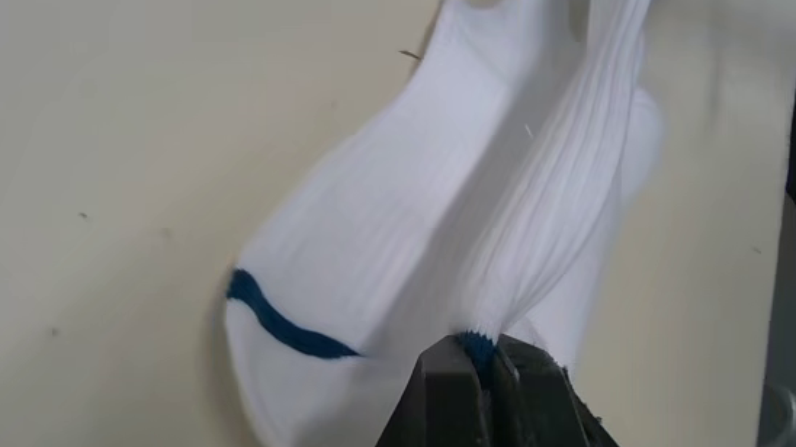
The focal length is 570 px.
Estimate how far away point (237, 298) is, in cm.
12.7
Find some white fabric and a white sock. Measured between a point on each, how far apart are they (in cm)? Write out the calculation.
White fabric: at (390, 257), depth ≈ 13.4 cm
White sock: at (358, 261), depth ≈ 13.1 cm
Gap in the image plane ≈ 0.7 cm
Depth gap = 13.4 - 13.1 = 0.3 cm
Straight-line distance = sqrt(gap in the image plane^2 + depth gap^2) = sqrt(0.7^2 + 0.3^2) = 0.8 cm
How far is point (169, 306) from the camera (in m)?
0.121
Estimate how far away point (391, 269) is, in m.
0.132
